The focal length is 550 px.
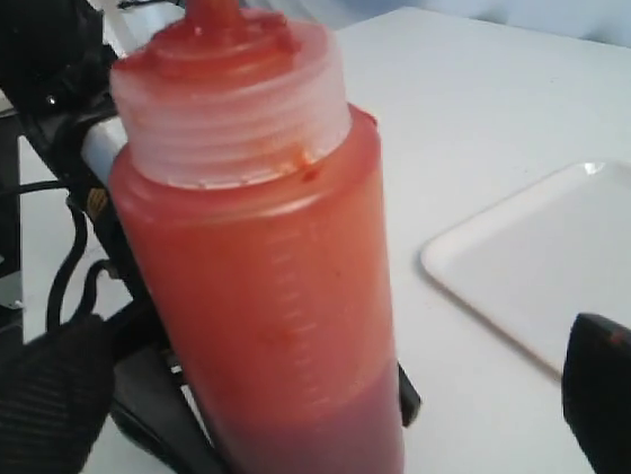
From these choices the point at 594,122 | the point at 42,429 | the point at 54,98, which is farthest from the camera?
the point at 594,122

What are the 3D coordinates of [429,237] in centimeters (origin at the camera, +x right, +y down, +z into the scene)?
(8.7, 0.0, 42.2)

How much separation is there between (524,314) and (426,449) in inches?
4.31

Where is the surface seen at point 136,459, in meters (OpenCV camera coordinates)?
(-0.098, 0.123, 0.314)

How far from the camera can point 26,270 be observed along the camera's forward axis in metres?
0.48

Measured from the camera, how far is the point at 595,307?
1.095 ft

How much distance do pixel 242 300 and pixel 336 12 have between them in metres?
1.24

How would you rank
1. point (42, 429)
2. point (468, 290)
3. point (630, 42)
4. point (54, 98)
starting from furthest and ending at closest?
1. point (630, 42)
2. point (468, 290)
3. point (54, 98)
4. point (42, 429)

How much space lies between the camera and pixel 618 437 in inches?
3.93

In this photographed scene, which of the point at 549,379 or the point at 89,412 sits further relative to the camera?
the point at 549,379

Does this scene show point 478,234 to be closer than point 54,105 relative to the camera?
No

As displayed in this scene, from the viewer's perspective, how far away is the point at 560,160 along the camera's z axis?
0.47 m

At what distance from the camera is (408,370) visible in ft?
1.06

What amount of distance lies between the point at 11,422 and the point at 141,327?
0.13 metres

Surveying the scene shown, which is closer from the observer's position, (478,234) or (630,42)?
(478,234)

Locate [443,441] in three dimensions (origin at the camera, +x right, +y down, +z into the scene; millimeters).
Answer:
(65, 104, 284)

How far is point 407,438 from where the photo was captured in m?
0.29

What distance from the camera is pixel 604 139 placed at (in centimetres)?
48.9

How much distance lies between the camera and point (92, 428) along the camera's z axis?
11.5 cm

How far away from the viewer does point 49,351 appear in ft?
0.32

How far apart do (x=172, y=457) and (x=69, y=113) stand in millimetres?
165

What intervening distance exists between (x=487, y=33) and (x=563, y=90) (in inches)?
9.36

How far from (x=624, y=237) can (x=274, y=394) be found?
0.32m
